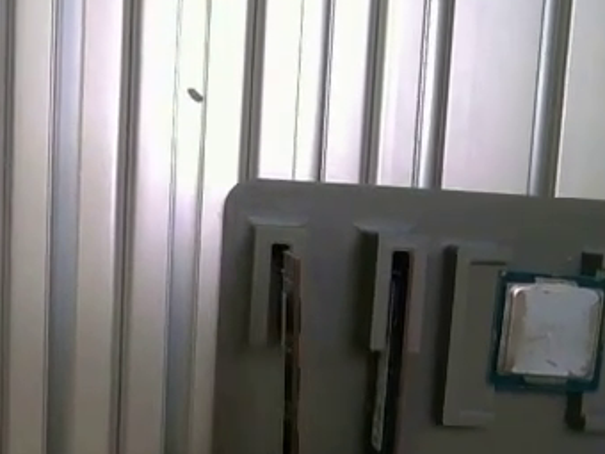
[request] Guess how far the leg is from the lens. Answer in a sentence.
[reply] I can't tell, because I don't see any leg.
